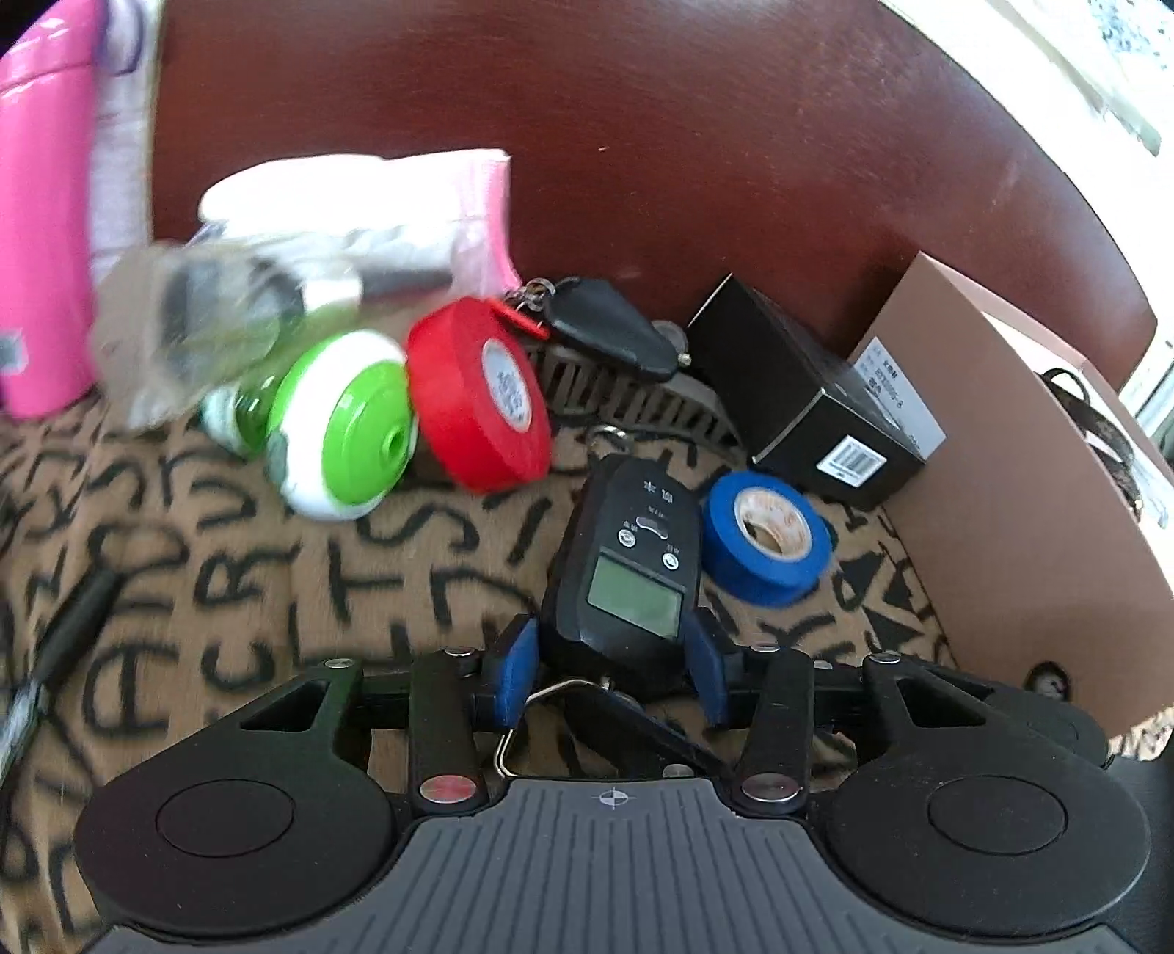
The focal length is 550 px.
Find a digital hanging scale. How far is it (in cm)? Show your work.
Position in the image: (624, 573)
Opposite edges: (554, 560), (697, 590)
Apparent span = sqrt((697 - 554)^2 + (590 - 560)^2) = 146 px
True span ≈ 4.5 cm
Distance from the camera = focal length * true span / apparent span = 550 * 4.5 / 146 = 17.0 cm
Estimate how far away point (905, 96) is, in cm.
19.2
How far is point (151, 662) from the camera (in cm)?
11.3
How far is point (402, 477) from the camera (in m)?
0.194
